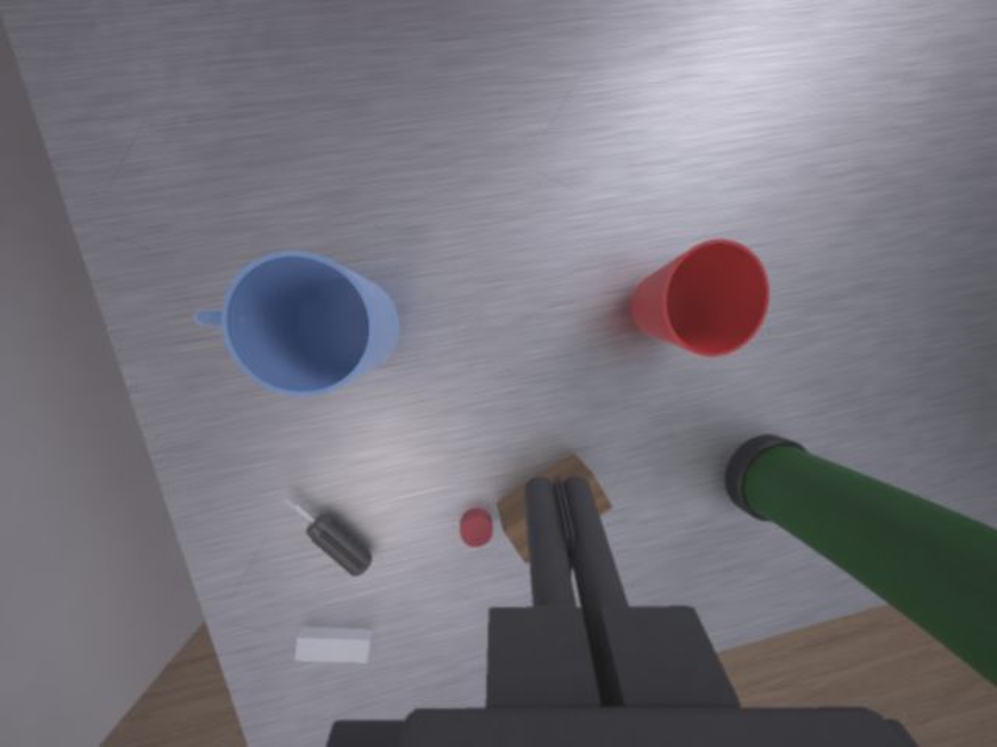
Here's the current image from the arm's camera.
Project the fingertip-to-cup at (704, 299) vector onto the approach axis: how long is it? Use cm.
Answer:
23.7 cm
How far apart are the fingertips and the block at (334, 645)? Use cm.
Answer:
35.3 cm
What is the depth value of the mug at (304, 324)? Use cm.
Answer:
31.5 cm
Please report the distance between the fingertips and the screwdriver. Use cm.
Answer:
27.7 cm
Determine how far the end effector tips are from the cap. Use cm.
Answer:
24.2 cm
